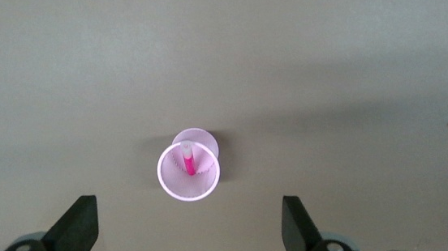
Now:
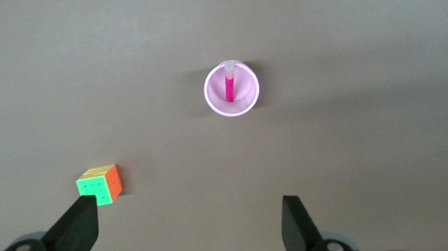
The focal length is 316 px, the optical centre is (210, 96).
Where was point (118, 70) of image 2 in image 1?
[66, 131]
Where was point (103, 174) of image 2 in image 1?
hidden
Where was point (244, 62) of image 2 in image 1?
[209, 132]
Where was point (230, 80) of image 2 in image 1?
[189, 159]
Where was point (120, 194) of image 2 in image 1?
out of view
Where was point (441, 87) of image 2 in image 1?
[423, 172]
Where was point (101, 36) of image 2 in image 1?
[50, 92]
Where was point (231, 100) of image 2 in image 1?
[192, 174]
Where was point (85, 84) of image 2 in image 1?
[28, 143]
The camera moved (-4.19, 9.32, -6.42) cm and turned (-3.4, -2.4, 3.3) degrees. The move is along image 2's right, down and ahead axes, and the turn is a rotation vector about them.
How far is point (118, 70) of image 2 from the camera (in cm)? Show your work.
Match in image 1: (66, 131)
Lens distortion: small
Corrected for the turn = (66, 131) rotated by (3.4, 2.4, -3.3) degrees = (84, 119)
Disparity in y = 119 − 70 = 49 px
Pixels from centre = 119 − 96 = 23 px
Depth = (focal length × move down − pixels from centre × move ahead) ÷ disparity = (316 × 9.32 − 23 × (-6.42)) ÷ 49 = (2945.12 − (-147.66)) ÷ 49 = 3092.78 ÷ 49 = 63.1 cm
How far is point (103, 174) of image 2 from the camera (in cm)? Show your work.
Match in image 1: hidden, so can't triangulate
Depth ≈ 61.9 cm
